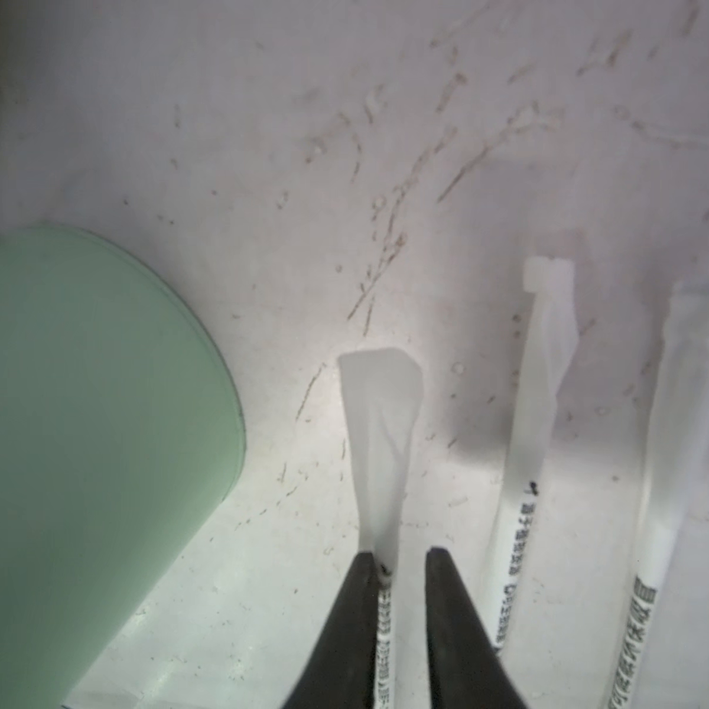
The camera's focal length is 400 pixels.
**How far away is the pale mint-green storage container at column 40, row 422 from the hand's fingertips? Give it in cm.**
approx. 8.2 cm

